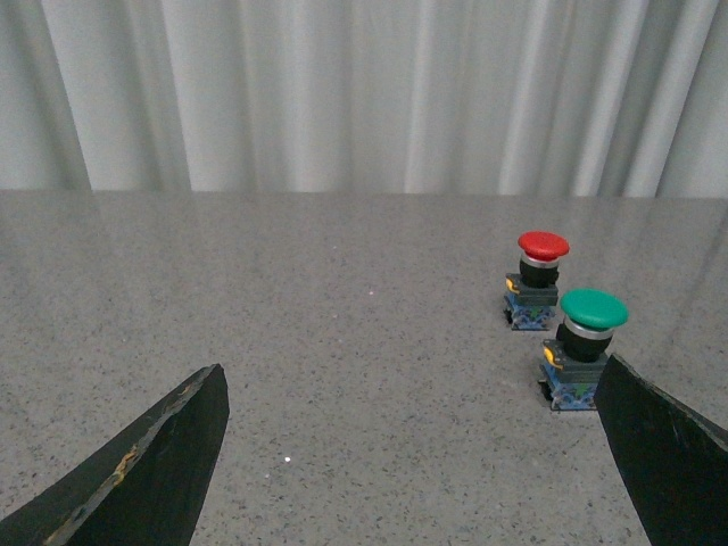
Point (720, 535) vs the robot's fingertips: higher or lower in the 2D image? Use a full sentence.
In the 2D image, point (720, 535) appears lower than the robot's fingertips.

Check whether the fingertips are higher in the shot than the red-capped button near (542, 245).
No.

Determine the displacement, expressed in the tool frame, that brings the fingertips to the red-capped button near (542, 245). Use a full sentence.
In the tool frame, the offset from the fingertips to the red-capped button near (542, 245) is 12.8 centimeters to the right, 8.1 centimeters down and 23.5 centimeters forward.

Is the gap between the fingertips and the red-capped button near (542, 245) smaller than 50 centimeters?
yes

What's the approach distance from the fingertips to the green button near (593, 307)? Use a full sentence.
Along the tool axis, the green button near (593, 307) sits beyond the tool tip by 14.9 centimeters.

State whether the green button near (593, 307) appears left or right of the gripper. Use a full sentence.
In the photo, the green button near (593, 307) is found to the right of the gripper.

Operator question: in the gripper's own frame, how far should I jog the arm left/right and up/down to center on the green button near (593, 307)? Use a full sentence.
To center the green button near (593, 307) on the tool axis, the gripper moves 12.9 centimeters to the right and 8.1 centimeters down.

